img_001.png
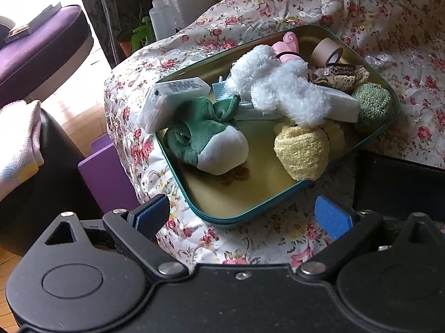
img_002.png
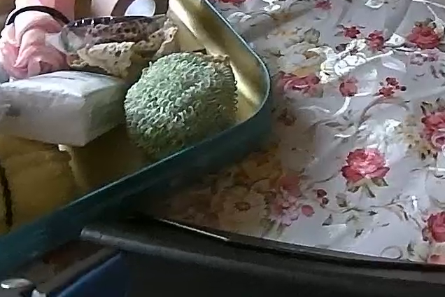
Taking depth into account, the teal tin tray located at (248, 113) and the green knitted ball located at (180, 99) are 4 cm apart.
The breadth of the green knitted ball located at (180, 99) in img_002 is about 6 cm.
